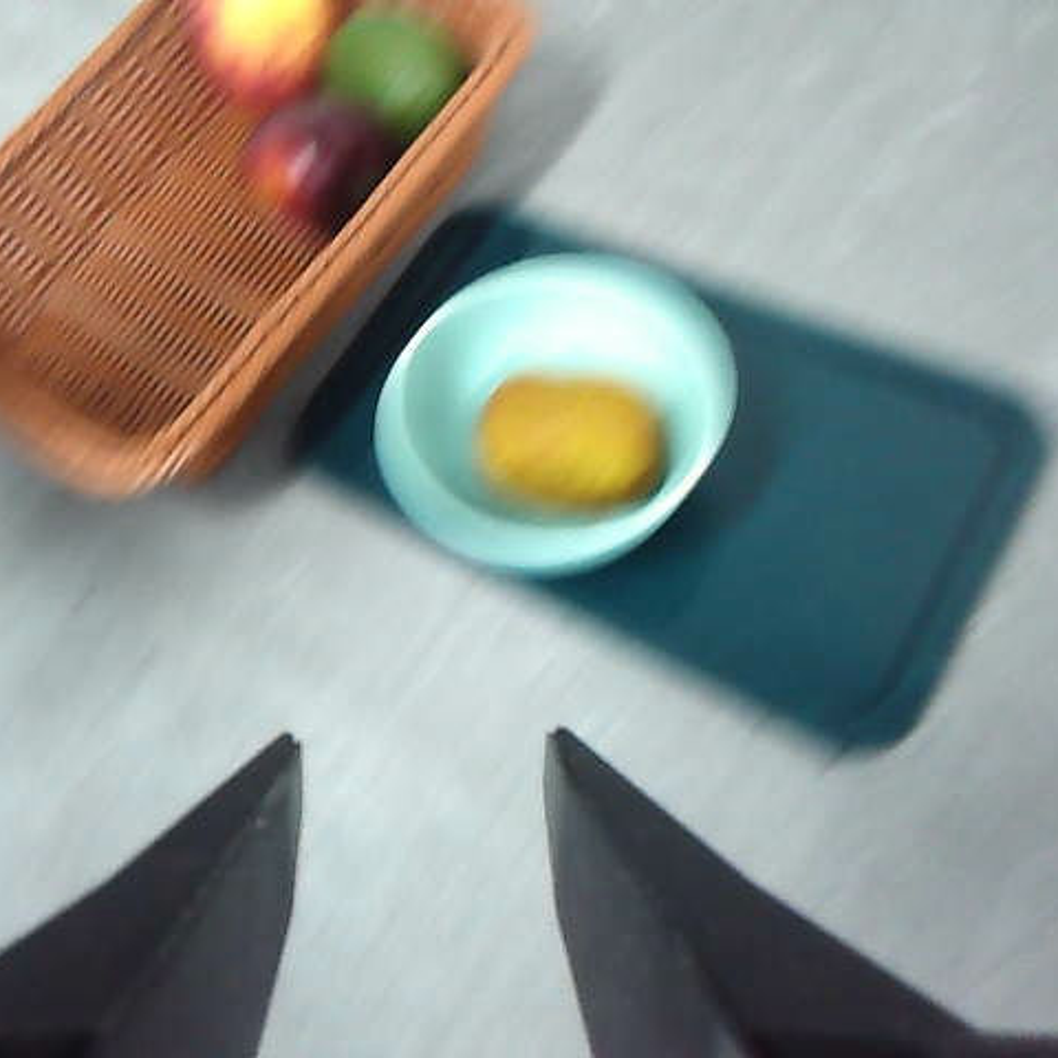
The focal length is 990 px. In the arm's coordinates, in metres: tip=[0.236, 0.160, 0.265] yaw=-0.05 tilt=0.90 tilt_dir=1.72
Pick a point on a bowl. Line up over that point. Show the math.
Bowl: pixel (426, 430)
Where the gripper would land: (595, 964)
Gap right in the image ~ -0.044 m
Gap up in the image ~ 0.184 m
Image right, in the arm's axes = (cos(yaw), sin(yaw)) = (cos(-0.05), sin(-0.05)) = (0.999, -0.050)
Image up, in the arm's axes = (-sin(yaw), cos(yaw)) = (0.050, 0.999)
Move = gap right * image right + gap up * image up = -0.044 * (0.999, -0.050) + 0.184 * (0.050, 0.999) = (-0.035, 0.186) m
Goal = tip + move = (0.236, 0.160) + (-0.035, 0.186) = (0.201, 0.346) m
Distance to move = sqrt((-0.035)**2 + 0.186**2) = 0.189 m
Already lined up (within 0.02 m)? 0.189 >= 0.02, so no
